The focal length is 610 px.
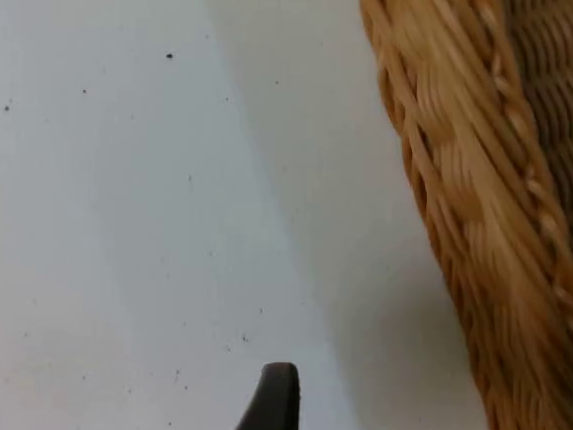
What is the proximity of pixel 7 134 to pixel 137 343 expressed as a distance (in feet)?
0.208

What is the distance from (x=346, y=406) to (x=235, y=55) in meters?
0.108

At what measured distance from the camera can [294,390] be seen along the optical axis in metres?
0.103

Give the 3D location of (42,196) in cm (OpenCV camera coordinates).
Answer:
(-6.3, -0.5, 15.9)

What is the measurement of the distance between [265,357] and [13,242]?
0.074 m

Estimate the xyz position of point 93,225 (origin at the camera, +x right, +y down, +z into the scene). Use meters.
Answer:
(-0.051, 0.003, 0.162)

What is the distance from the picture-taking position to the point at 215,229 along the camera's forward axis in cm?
17.2

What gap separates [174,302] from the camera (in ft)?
0.549

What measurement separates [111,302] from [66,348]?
1.6cm

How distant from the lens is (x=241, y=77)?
6.96 inches

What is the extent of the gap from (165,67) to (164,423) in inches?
3.85

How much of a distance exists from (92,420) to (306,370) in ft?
0.198

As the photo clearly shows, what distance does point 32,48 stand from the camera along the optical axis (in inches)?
6.37

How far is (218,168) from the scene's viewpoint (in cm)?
17.3

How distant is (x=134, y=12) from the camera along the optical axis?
172 mm

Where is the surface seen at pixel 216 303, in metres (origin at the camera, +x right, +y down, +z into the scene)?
(-0.020, 0.025, 0.171)

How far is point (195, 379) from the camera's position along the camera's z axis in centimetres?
16.9

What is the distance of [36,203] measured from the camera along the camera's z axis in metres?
0.159
